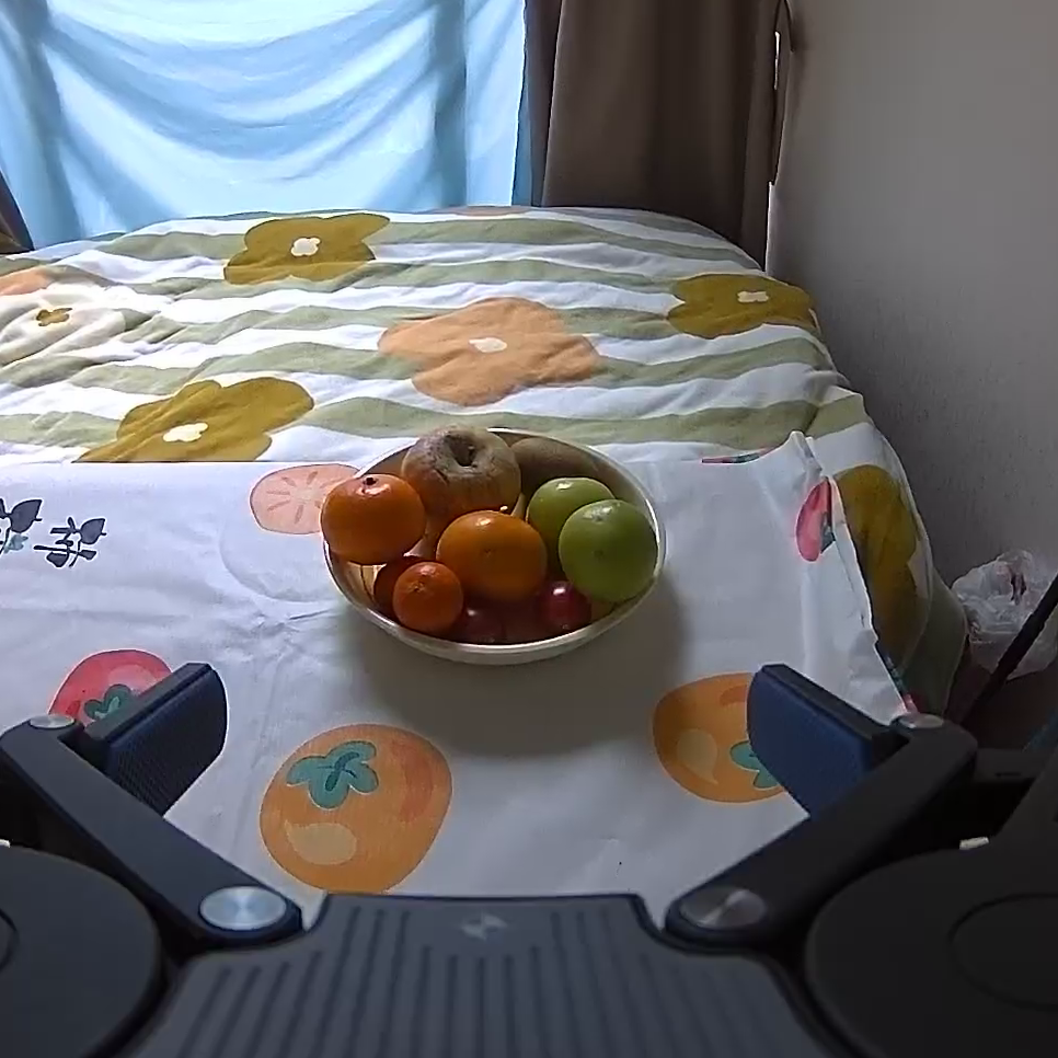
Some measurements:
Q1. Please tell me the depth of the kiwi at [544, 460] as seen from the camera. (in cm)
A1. 51.6 cm.

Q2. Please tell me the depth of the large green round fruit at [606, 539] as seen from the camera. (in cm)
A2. 41.9 cm.

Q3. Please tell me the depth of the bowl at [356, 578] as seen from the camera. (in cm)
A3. 45.6 cm.

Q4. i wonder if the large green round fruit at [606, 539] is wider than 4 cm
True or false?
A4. True.

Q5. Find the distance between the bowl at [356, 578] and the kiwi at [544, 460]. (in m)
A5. 0.143 m.

